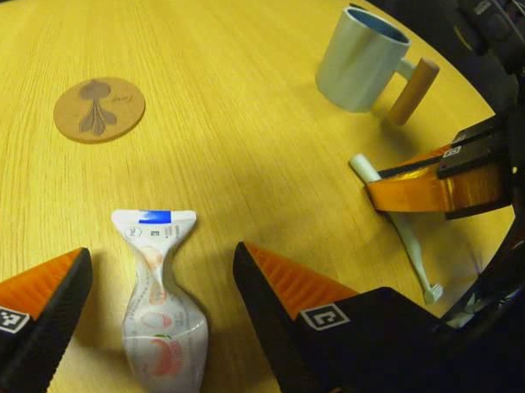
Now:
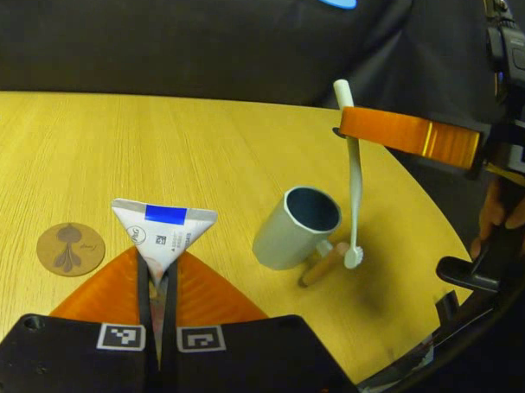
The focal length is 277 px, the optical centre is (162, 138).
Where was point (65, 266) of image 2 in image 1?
[95, 128]
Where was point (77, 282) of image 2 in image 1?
[114, 149]
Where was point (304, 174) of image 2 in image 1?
hidden
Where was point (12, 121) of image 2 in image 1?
[9, 19]
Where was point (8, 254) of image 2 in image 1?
[16, 130]
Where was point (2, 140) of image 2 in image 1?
out of view
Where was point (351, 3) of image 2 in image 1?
out of view
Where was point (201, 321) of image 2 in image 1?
on the gripper
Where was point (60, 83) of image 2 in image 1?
out of view
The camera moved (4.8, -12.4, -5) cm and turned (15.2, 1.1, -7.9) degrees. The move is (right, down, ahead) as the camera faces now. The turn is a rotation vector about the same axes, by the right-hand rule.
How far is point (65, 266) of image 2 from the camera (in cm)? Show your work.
Same point in image 1: (95, 128)
Lens distortion: too large to triangulate
Depth by eye ≈ 26.9 cm
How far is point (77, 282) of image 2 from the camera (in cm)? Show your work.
Same point in image 1: (114, 149)
Lens distortion: too large to triangulate
Depth by eye ≈ 25.4 cm
